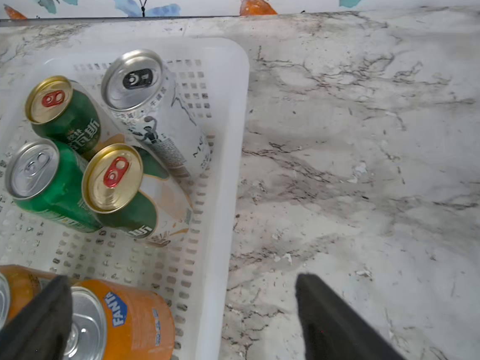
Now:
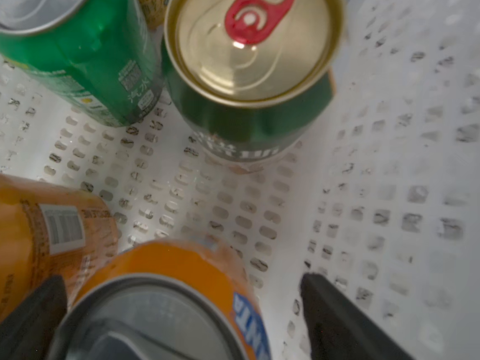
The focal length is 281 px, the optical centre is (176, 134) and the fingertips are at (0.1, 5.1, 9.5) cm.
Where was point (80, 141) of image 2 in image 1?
[71, 246]
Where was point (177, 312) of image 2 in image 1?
[83, 300]
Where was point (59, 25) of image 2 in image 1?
[44, 190]
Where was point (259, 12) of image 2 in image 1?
[115, 173]
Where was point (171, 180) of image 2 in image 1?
[127, 261]
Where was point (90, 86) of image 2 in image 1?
[65, 213]
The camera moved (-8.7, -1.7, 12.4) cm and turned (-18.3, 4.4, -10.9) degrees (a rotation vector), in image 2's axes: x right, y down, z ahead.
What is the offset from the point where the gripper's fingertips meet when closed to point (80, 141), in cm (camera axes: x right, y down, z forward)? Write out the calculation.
Match in image 1: (71, 246)
Lens distortion: small
Without the rotation = (71, 246) rotated by (18.3, -4.4, 10.9) degrees = (42, 131)
Parallax in x = 42 − 80 = -38 px
Pixels from centre = 42 − 176 = -134 px
Depth = (focal length × move right − pixels from centre × move ahead) ÷ parallax = (281 × (-8.7) − (-134) × 12.4) ÷ (-38) = (-2444.7 − (-1661.6)) ÷ (-38) = -783.1 ÷ (-38) = 20.6 cm
Right of the camera = (x − centre x) × depth ÷ focal length = (80 − 176) × 20.6 ÷ 281 = -7.0 cm
Down from the camera = (y − centre y) × depth ÷ focal length = (141 − 134) × 20.6 ÷ 281 = 0.5 cm
From the fingertips = (right, down, depth) − fingertips = (-7.0, 0.5, 20.6) − (0.1, 5.1, 9.5) = (-7.1, -4.6, 11.1) cm
Between the fingers? no
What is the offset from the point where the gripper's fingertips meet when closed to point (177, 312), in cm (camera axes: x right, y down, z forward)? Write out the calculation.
Match in image 1: (83, 300)
Lens distortion: small, but non-square pixels can throw off triangulation
Estimated depth ≈ 7.0 cm
Right of the camera ≈ 0.0 cm
Down from the camera ≈ 4.2 cm
From the fingertips = (right, down, depth) − fingertips = (0.0, 4.2, 7.0) − (0.1, 5.1, 9.5) = (-0.1, -0.9, -2.5) cm
Between the fingers? no
